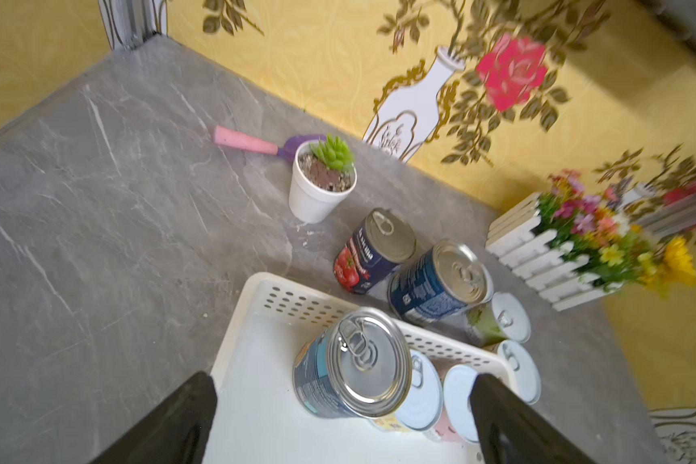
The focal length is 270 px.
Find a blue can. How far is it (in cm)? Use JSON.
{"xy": [352, 364], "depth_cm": 23.4}
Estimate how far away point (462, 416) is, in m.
0.30
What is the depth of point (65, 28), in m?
0.39
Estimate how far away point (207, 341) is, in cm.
29.4
